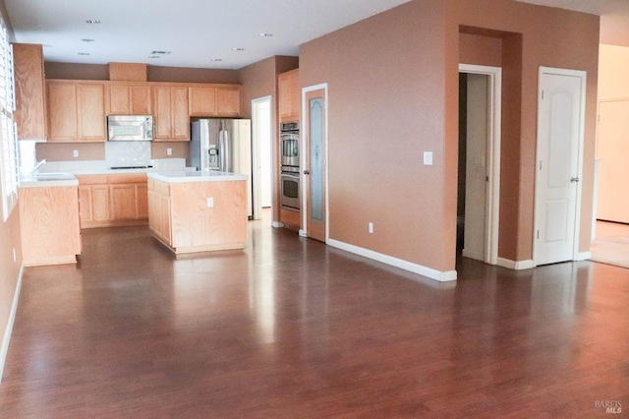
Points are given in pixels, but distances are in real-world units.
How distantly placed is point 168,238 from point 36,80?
7.41 feet

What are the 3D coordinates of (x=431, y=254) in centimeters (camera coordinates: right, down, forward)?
(111, 42, 536)

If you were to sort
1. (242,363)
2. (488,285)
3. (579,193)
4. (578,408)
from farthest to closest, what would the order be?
1. (579,193)
2. (488,285)
3. (242,363)
4. (578,408)

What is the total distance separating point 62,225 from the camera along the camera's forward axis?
20.4ft

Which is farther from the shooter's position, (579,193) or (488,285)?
(579,193)

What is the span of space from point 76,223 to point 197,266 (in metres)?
1.48

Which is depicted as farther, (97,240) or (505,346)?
(97,240)

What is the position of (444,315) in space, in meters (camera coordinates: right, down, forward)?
(0.97, 0.78, 4.22)

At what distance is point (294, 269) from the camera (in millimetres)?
5812

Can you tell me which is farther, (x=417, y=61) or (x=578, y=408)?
(x=417, y=61)

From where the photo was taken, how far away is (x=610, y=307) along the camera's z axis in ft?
14.4

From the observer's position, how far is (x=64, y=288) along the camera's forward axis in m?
5.12

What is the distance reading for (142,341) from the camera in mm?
3695

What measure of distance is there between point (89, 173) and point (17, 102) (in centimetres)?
278

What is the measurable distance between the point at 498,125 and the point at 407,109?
3.30ft

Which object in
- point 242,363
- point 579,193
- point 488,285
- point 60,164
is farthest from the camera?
point 60,164

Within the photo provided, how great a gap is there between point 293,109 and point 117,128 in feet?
10.1

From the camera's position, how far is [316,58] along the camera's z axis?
23.9 ft

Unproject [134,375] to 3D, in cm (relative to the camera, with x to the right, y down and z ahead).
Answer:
(-100, 92, 316)

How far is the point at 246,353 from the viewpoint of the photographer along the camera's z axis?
3473 mm

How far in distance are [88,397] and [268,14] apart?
171 inches

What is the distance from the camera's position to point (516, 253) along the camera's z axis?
573 cm

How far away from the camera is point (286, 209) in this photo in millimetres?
8633
